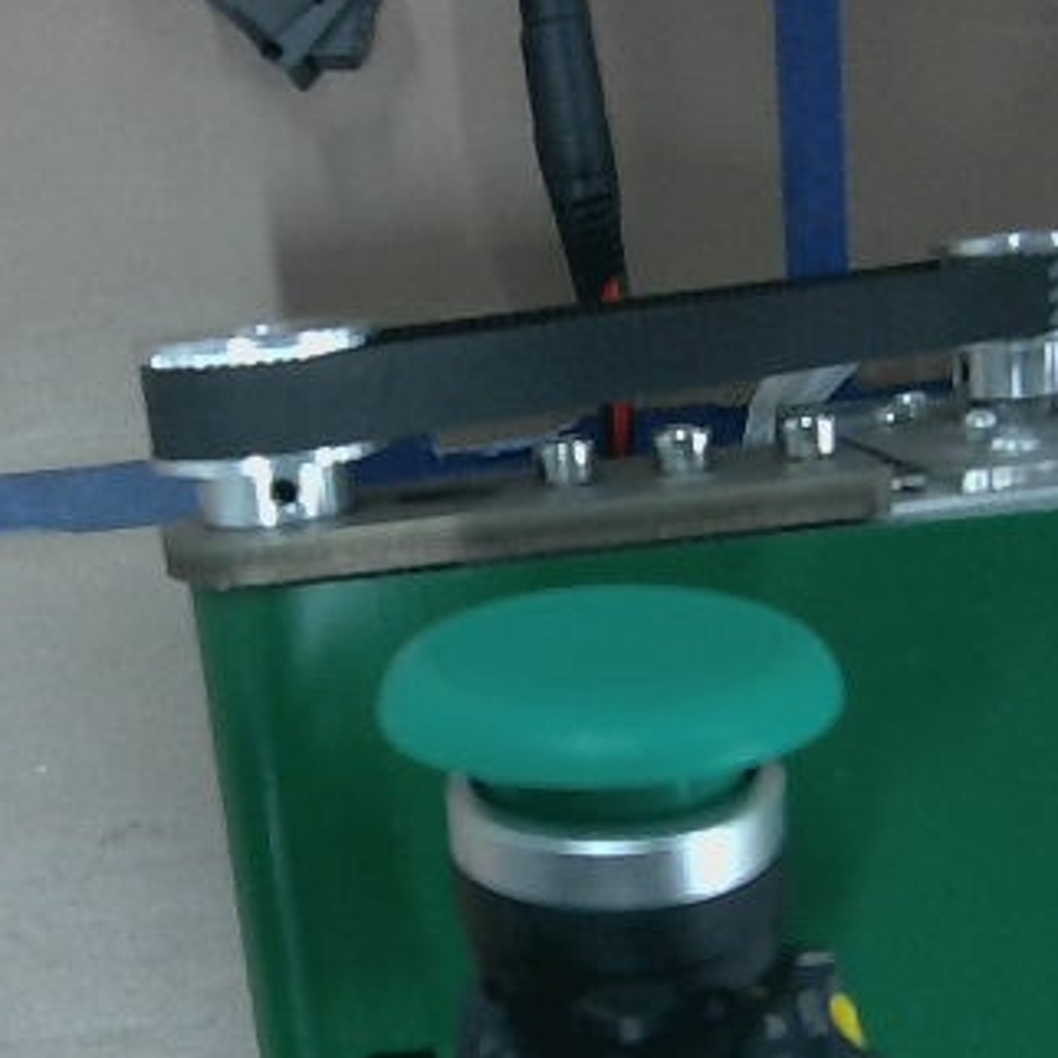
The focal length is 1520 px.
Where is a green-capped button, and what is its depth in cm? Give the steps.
Location: (619, 698)
Endpoints: (379, 701), (839, 701)
Span in pixels = 839 − 379 = 460 px
True span ≈ 4.2 cm
Distance from the camera = focal length × true span ÷ span in pixels = 1520 × 4.2 ÷ 460 = 13.9 cm
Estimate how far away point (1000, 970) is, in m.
0.19
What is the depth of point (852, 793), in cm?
18.2
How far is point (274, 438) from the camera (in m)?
0.16
